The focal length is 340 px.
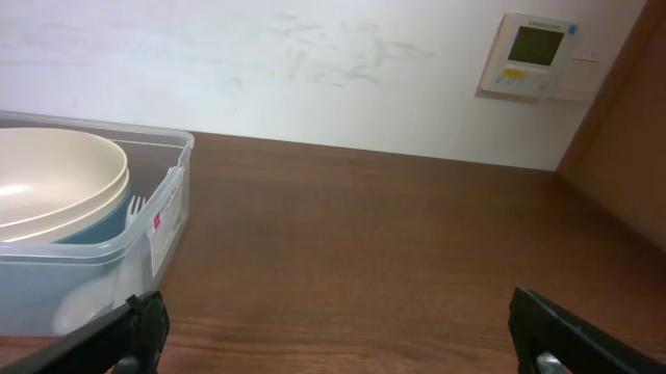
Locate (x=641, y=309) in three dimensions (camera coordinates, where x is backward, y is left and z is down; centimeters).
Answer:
(-37.1, -34.5, 13.7)

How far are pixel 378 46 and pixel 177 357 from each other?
504 millimetres

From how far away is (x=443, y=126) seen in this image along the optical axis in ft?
2.067

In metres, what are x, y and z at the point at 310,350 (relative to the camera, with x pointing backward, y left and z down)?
(-0.268, 0.015, 0.132)

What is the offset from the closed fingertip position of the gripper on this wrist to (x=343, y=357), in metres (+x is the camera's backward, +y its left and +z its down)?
(-0.172, -0.011, 0.102)

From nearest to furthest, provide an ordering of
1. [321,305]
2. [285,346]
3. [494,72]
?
1. [285,346]
2. [321,305]
3. [494,72]

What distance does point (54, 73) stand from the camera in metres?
0.535

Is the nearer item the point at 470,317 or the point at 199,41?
the point at 470,317

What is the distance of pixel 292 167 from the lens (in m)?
0.534

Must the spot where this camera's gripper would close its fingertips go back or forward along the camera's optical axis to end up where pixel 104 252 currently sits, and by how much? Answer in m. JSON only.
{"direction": "forward", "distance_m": 0.102}

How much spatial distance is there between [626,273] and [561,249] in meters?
0.076

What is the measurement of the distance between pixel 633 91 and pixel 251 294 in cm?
69.2

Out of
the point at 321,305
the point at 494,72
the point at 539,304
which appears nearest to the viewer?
the point at 539,304

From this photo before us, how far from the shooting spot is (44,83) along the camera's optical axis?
54.3 centimetres

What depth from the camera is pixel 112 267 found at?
0.211 metres

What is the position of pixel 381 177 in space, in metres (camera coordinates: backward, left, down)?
(-0.556, -0.084, -0.014)

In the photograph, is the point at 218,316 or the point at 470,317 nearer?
the point at 218,316

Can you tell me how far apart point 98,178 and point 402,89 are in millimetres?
468

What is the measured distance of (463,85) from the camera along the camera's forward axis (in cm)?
59.3

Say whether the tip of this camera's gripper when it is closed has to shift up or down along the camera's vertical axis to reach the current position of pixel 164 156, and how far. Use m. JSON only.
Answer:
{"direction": "up", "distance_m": 0.065}

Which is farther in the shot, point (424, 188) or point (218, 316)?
point (424, 188)

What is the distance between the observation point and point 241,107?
587mm

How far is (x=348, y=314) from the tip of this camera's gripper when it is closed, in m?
0.226

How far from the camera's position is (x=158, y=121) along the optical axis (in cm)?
58.8

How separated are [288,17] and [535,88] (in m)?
0.447

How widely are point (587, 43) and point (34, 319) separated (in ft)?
2.615

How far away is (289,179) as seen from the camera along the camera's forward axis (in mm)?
502
